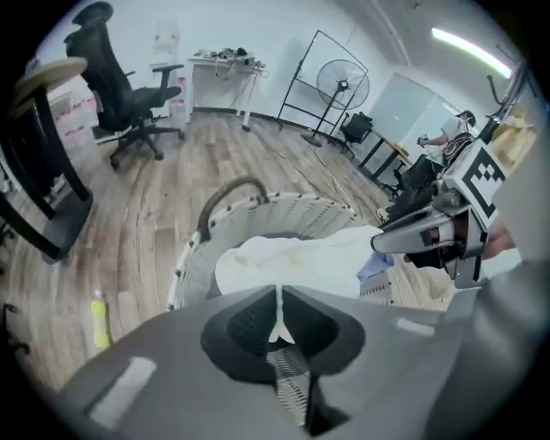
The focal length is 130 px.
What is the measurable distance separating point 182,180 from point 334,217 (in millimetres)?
840

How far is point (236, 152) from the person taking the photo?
1010 millimetres

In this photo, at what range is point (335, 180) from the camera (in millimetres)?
1328

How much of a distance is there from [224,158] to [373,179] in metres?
2.601

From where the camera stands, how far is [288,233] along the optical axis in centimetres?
32.0

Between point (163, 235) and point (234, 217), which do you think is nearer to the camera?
point (234, 217)

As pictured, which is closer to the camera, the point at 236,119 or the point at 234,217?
the point at 234,217

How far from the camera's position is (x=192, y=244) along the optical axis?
0.146 m

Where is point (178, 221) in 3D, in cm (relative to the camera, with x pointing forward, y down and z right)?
(53.3, -0.2, -46.3)

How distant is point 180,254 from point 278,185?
0.735m

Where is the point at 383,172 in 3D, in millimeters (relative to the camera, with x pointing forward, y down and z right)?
(2194, -1059, 2312)

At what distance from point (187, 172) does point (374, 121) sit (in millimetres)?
3666

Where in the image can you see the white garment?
(292, 258)

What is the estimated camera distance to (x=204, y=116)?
1363 millimetres

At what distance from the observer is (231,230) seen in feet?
0.688

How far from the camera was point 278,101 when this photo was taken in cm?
174.6

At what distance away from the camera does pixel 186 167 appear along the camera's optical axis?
2.430 ft

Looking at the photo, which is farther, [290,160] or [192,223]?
[290,160]
